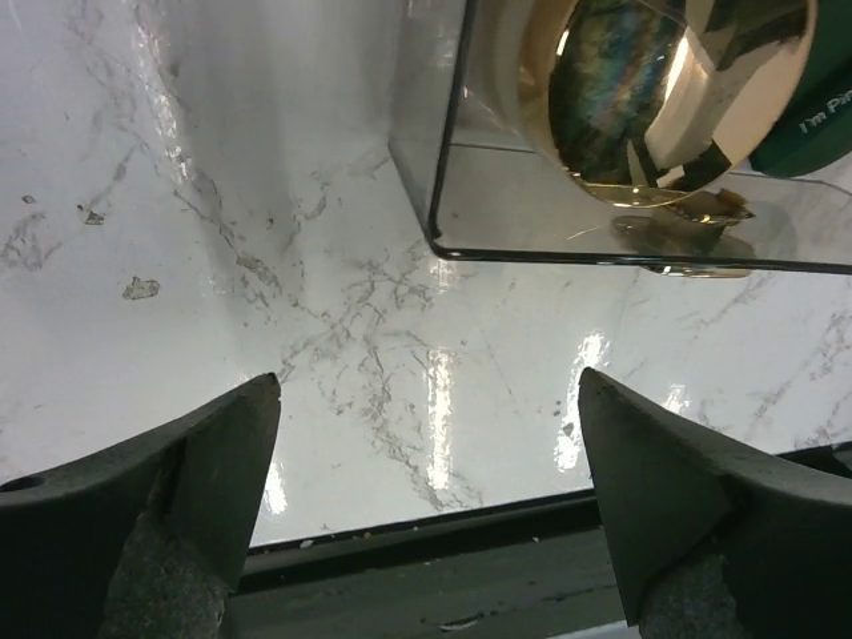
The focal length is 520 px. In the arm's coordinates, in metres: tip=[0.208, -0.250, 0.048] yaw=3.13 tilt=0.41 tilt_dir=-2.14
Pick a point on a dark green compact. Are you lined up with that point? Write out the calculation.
Dark green compact: pixel (812, 136)
Where the gripper would land: (402, 315)
Error right in the image ≈ 0.113 m
Error up in the image ≈ 0.062 m
Image right, in the arm's axes = (cos(yaw), sin(yaw)) = (cos(3.13), sin(3.13)) = (-1.000, 0.012)
Image up, in the arm's axes = (-sin(yaw), cos(yaw)) = (-0.012, -1.000)
Move = error right × image right + error up × image up = 0.113 × (-1.000, 0.012) + 0.062 × (-0.012, -1.000) = (-0.114, -0.061) m
New position = tip + move = (0.208, -0.250) + (-0.114, -0.061) = (0.094, -0.311) m
Length of the move = √((-0.114)² + (-0.061)²) = 0.129 m
Lined up (within 0.02 m)? 0.129 ≥ 0.02, so no
